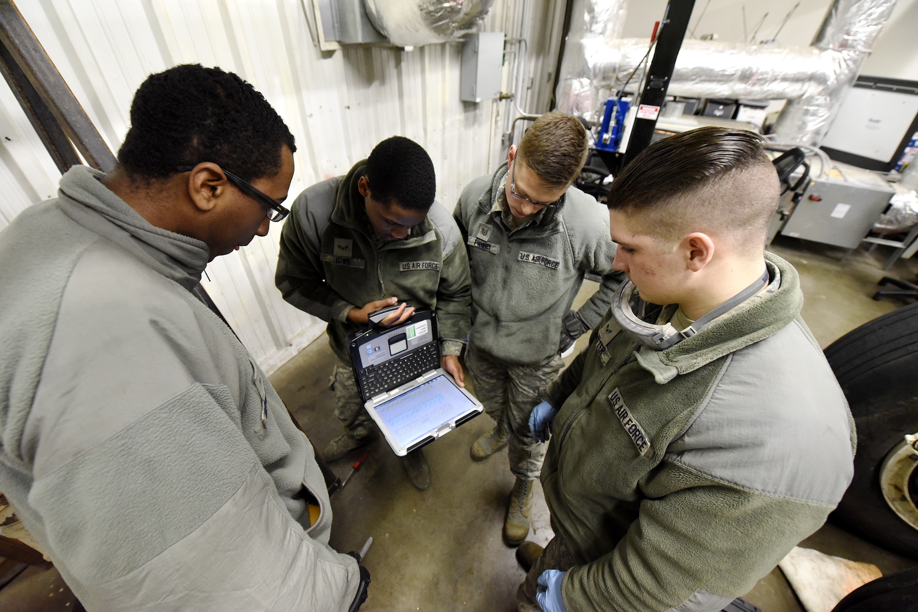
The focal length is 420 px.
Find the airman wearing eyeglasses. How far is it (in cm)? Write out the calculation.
Location: (530, 289)
Opposite edges: (505, 542), (549, 113)
Apparent size = √((549 - 505)² + (542 - 113)²) = 431 px
Physical size ≈ 136.7 cm
Distance = focal length × physical size / apparent size = 420 × 136.7 / 431 = 133.2 cm
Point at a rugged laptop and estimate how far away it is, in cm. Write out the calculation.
Location: (408, 384)
Opposite edges: (381, 327), (436, 437)
Apparent size = √((436 - 381)² + (437 - 327)²) = 123 px
Physical size ≈ 36.2 cm
Distance = focal length × physical size / apparent size = 420 × 36.2 / 123 = 123.6 cm
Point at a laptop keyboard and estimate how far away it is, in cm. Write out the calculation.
Location: (398, 370)
Opposite edges: (361, 387), (436, 354)
Apparent size = √((436 - 361)² + (387 - 354)²) = 82 px
Physical size ≈ 24.8 cm
Distance = focal length × physical size / apparent size = 420 × 24.8 / 82 = 127.0 cm
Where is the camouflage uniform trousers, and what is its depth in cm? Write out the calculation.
Location: (513, 403)
Opposite edges: (472, 344), (535, 476)
Apparent size = √((535 - 472)² + (476 - 344)²) = 146 px
Physical size ≈ 52.7 cm
Distance = focal length × physical size / apparent size = 420 × 52.7 / 146 = 151.6 cm
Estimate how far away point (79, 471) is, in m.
0.552
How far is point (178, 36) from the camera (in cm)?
127.8
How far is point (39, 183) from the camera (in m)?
1.149
